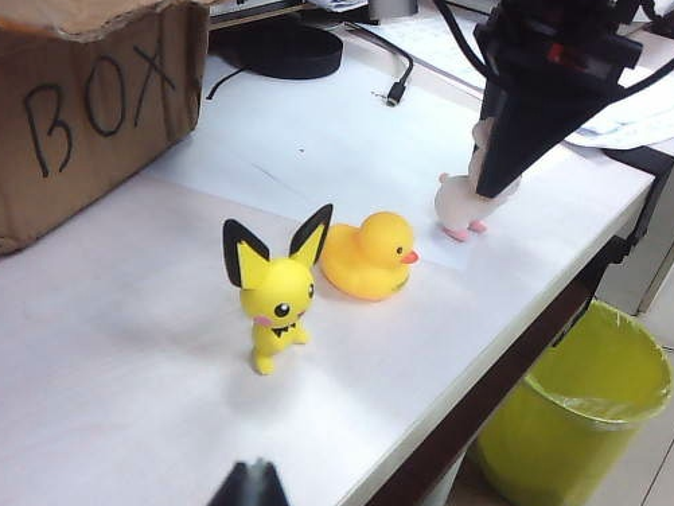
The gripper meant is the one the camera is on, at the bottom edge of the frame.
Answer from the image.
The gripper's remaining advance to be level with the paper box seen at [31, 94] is 21.2 cm.
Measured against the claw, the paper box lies left.
